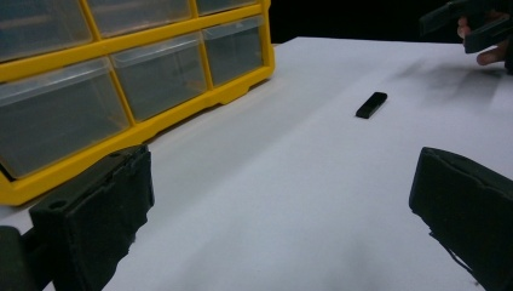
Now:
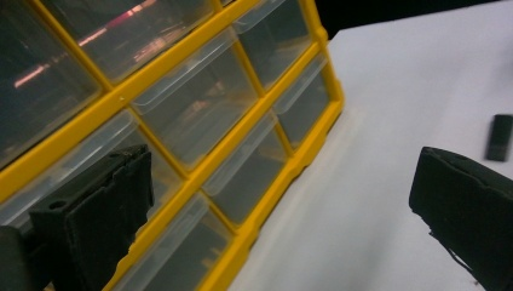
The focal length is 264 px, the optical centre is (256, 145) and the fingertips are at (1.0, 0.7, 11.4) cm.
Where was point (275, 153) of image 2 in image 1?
[198, 86]
